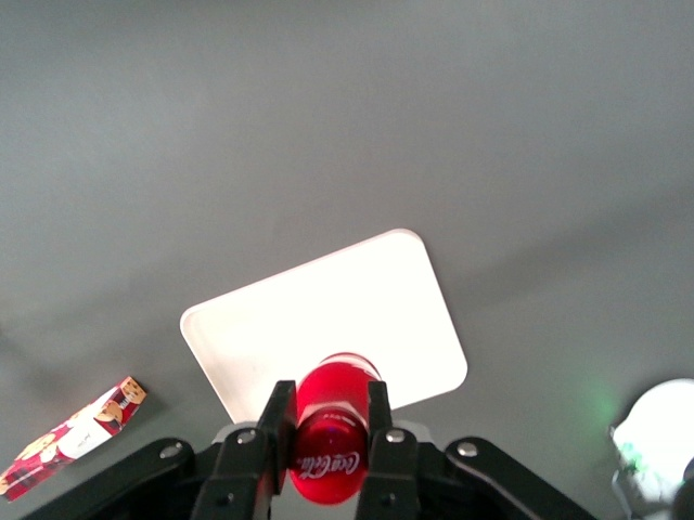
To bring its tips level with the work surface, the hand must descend 0.434 m.
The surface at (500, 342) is 0.000 m above the work surface.
